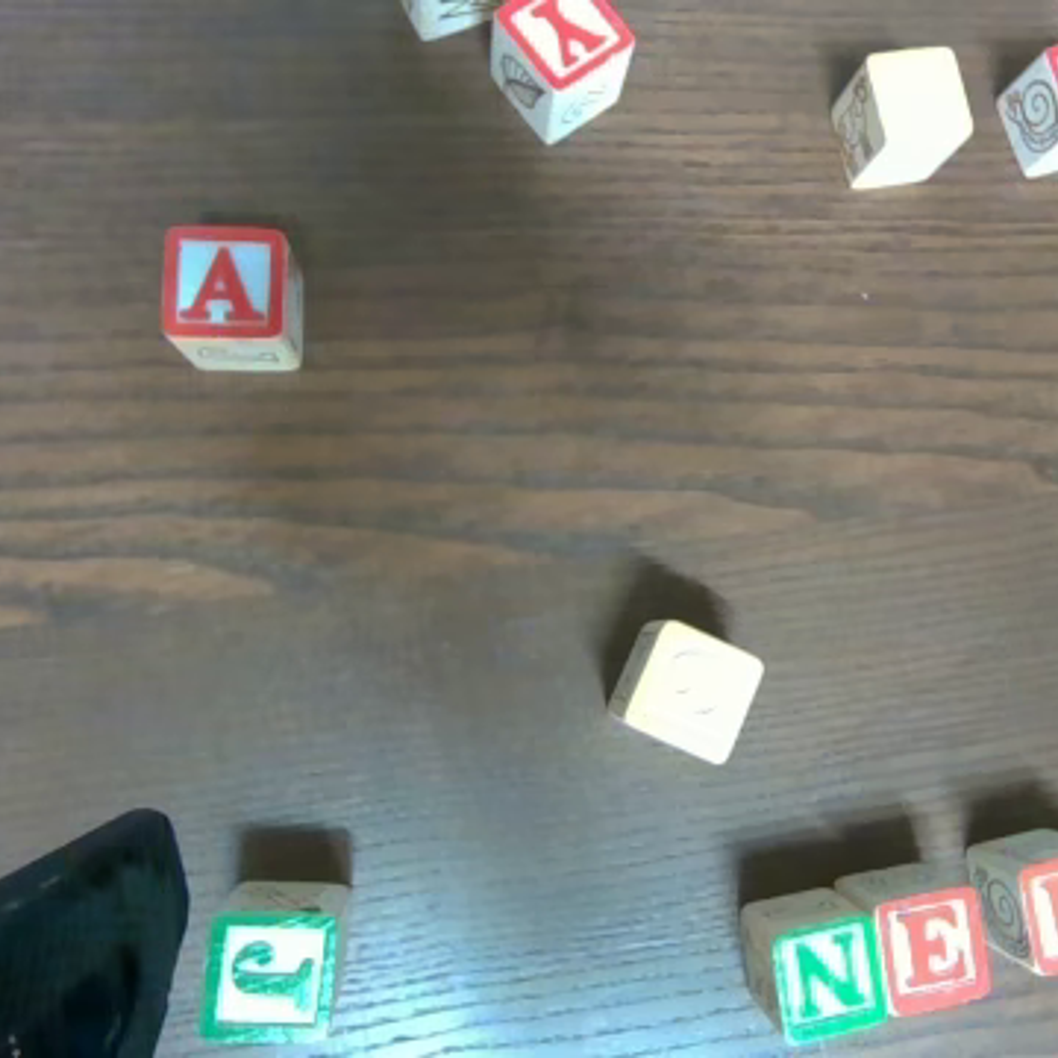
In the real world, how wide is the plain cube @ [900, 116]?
approx. 3.9 cm
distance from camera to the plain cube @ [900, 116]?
approx. 28.8 cm
